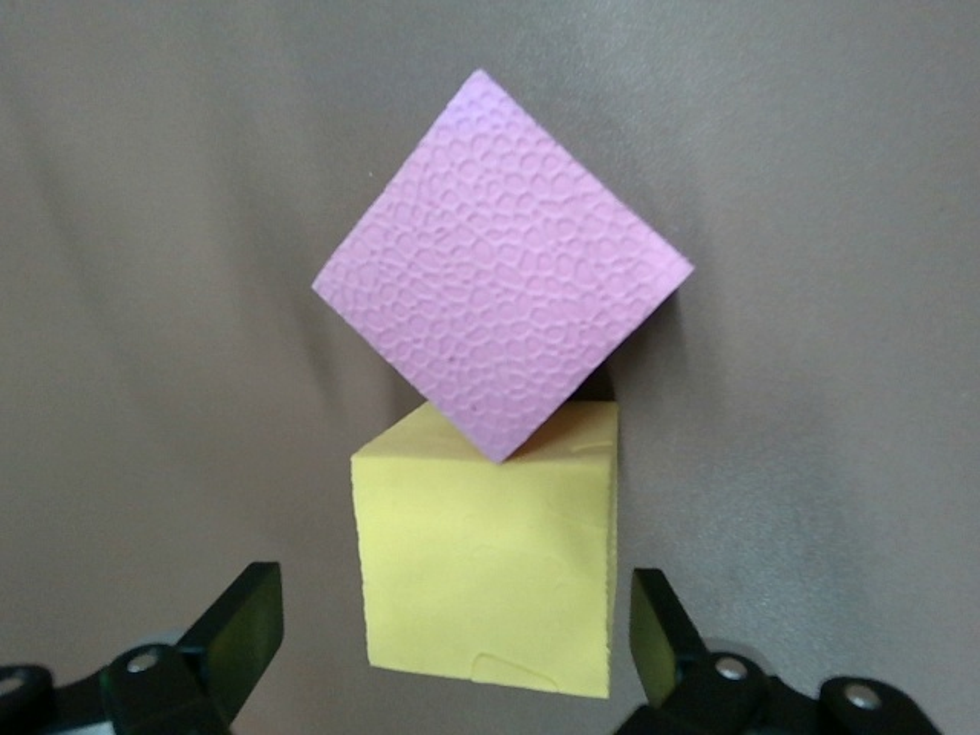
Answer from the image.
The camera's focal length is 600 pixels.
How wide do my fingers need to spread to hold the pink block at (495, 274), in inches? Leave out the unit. 2.3
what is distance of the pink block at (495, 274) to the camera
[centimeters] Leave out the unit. 12.6
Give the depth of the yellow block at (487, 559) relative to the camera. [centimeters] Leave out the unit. 14.4
